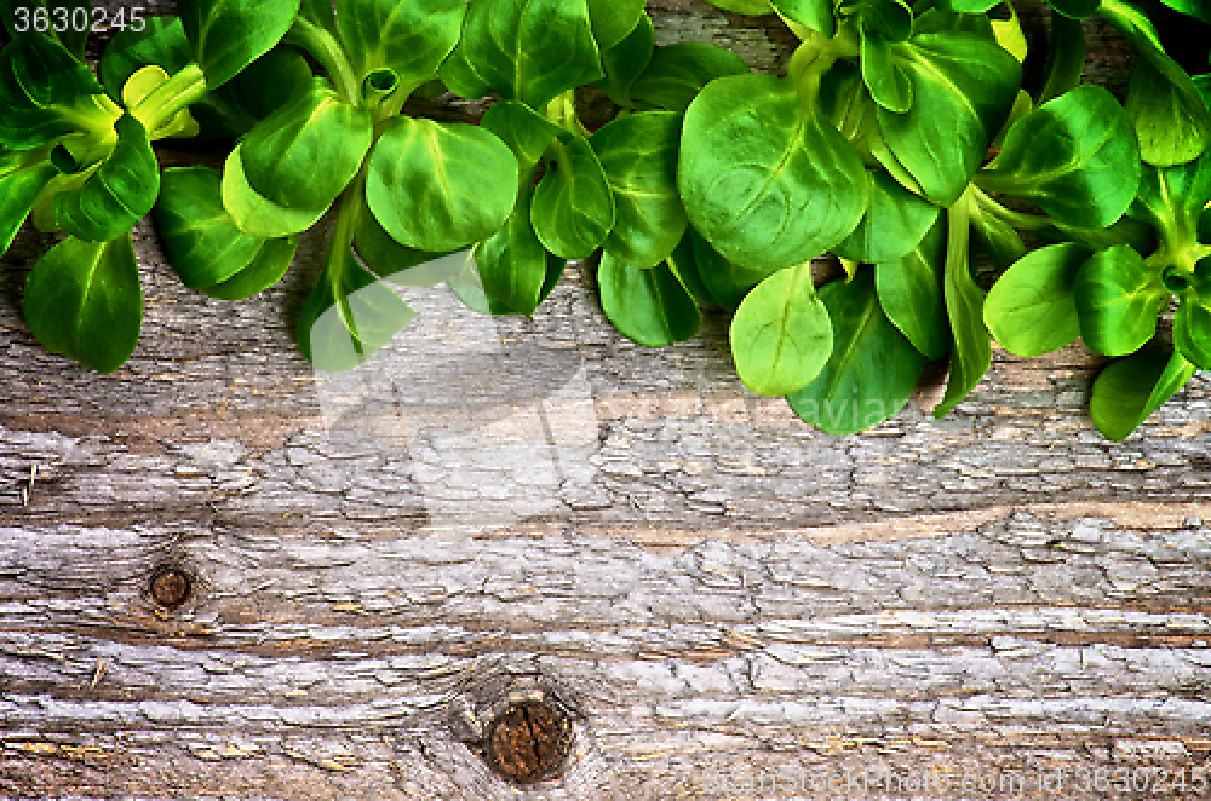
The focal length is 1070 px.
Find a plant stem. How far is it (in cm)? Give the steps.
Location: (328, 56)
Edge pixels: (296, 18), (359, 98)
Size in the image = √((359 − 296)² + (98 − 18)²) = 102 px
Physical size ≈ 1.5 cm
Depth = focal length × physical size ÷ size in the image = 1070 × 1.5 ÷ 102 = 15.7 cm
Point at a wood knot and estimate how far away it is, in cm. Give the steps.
Location: (529, 741)
Edge pixels: (490, 763), (567, 717)
Size in the image = √((567 − 490)² + (763 − 717)²) = 90 px
Physical size ≈ 1.6 cm
Depth = focal length × physical size ÷ size in the image = 1070 × 1.6 ÷ 90 = 19.0 cm
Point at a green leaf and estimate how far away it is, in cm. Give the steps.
Location: (962, 315)
Edge pixels: (957, 405), (965, 197)
Size in the image = √((965 − 957)² + (405 − 197)²) = 208 px
Physical size ≈ 3.3 cm
Depth = focal length × physical size ÷ size in the image = 1070 × 3.3 ÷ 208 = 17.0 cm
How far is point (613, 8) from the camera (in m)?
0.154
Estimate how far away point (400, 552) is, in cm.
18.4
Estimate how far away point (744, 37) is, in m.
0.177
